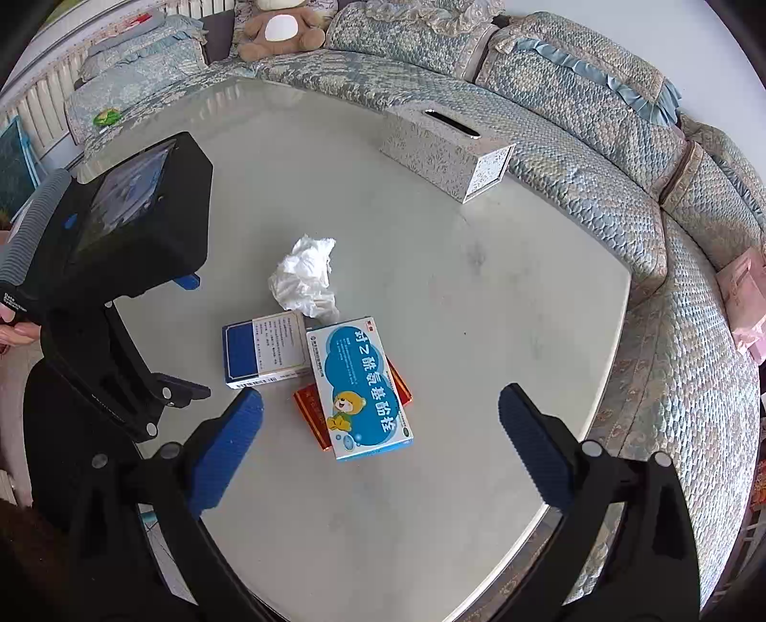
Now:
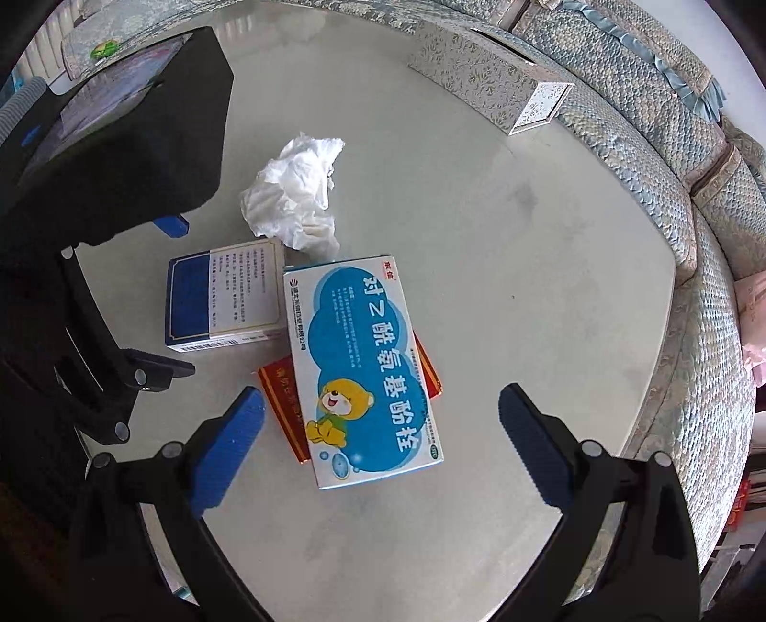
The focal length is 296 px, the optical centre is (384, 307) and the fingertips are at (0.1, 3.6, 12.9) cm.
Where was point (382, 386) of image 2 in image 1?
[370, 393]
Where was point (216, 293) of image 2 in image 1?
[260, 347]
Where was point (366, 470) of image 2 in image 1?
[364, 444]
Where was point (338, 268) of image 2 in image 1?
[339, 327]
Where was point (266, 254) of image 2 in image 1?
[291, 321]
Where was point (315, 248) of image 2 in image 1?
[323, 315]
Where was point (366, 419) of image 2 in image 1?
[362, 413]
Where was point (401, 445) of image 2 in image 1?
[384, 428]
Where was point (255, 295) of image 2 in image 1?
[287, 347]
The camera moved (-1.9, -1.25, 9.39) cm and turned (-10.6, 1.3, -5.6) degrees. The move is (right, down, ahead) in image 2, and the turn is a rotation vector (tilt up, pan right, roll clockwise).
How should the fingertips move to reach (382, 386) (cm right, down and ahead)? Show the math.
Same point in image 1: (370, 393)
Lens distortion: small
Without the rotation = (370, 393) rotated by (10.6, -1.3, 5.6) degrees = (358, 334)
Parallax in y = 334 - 386 = -52 px
Pixels from centre = 334 - 307 = 27 px
Depth = (focal length * move down - pixels from centre * move ahead) / parallax = (296 * (-1.25) - 27 * 9.39) / (-52) = (-370 - 253.53) / (-52) = -623.53 / (-52) = 12.0 cm
Right of the camera = (x - centre x) * depth / focal length = (382 - 384) * 12.0 / 296 = -0.1 cm
Down from the camera = (y - centre y) * depth / focal length = (386 - 307) * 12.0 / 296 = 3.2 cm
Offset = (right, down, depth) - fingertips = (-0.1, 3.2, 12.0) - (0.1, 3.6, 12.9) = (-0.2, -0.4, -0.9) cm
If I closed now, would that point be between the fingertips? yes
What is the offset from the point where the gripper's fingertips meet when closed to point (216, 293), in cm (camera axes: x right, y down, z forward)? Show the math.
Same point in image 1: (260, 347)
Lens distortion: too large to triangulate
Estimated depth ~ 15.6 cm
Right of the camera ~ -10.0 cm
Down from the camera ~ -0.8 cm
Offset = (right, down, depth) - fingertips = (-10.0, -0.8, 15.6) - (0.1, 3.6, 12.9) = (-10.1, -4.4, 2.7) cm
If I closed now, would that point be between the fingertips? no
